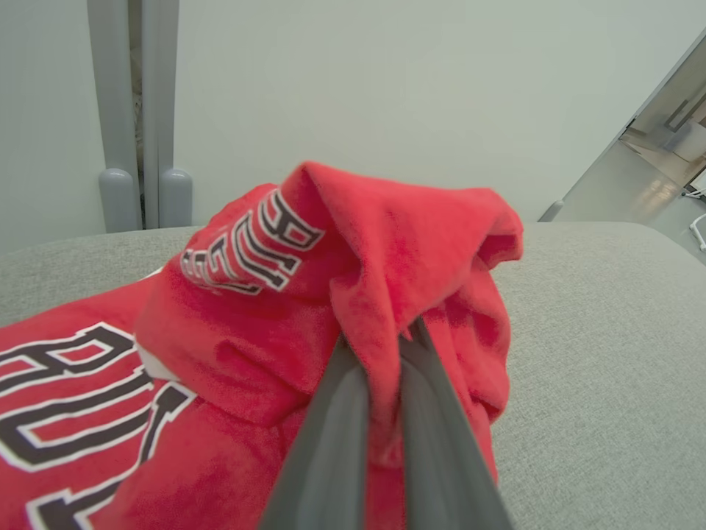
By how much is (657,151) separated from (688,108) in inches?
20.77

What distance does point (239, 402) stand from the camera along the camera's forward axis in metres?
0.118

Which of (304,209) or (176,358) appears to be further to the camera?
(176,358)

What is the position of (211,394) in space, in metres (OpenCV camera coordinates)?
(-0.046, 0.042, 0.119)

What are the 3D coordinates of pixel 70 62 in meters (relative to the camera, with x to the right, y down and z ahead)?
(-0.298, -0.214, 0.380)

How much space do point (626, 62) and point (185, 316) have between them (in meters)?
0.895

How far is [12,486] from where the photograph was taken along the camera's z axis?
0.105m

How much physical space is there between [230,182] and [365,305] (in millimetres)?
527

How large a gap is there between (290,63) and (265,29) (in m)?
0.049

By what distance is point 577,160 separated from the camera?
849mm

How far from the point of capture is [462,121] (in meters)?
0.629

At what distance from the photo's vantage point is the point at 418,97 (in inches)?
22.19

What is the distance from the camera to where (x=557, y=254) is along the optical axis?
453 mm

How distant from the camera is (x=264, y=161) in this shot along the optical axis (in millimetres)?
553

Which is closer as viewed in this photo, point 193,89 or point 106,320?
point 106,320

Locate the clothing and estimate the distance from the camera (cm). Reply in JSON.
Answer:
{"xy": [416, 242], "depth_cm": 9.0}

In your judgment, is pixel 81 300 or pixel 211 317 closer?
pixel 211 317

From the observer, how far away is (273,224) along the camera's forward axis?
0.314 feet
